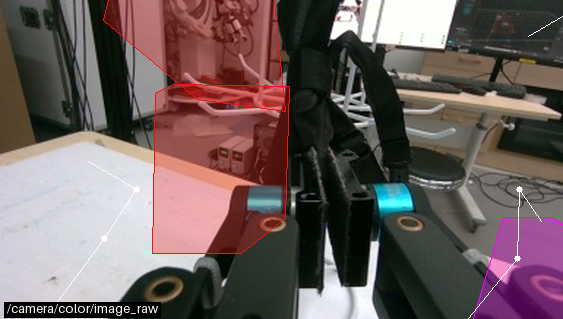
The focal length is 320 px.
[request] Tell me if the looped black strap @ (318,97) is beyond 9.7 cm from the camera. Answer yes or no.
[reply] Yes.
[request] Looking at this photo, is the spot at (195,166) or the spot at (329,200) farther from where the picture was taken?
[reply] The spot at (195,166).
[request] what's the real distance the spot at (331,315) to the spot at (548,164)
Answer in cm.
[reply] About 267.6 cm.
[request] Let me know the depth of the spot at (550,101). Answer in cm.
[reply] About 208.9 cm.
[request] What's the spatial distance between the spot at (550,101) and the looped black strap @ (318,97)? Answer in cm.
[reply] About 266.8 cm.
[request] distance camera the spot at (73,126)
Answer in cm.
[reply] About 198.9 cm.
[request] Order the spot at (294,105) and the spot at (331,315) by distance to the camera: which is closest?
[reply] The spot at (294,105).
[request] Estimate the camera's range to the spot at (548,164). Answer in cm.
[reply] About 222.6 cm.
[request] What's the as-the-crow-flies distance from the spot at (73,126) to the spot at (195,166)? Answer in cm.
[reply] About 181.2 cm.
